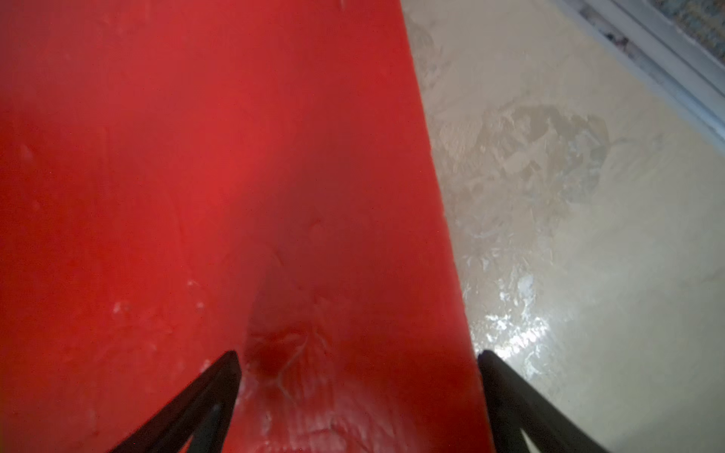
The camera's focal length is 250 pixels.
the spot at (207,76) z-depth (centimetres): 12.9
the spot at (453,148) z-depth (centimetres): 19.7
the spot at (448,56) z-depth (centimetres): 20.1
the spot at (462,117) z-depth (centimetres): 19.6
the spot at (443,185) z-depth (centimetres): 19.8
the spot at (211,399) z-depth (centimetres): 7.9
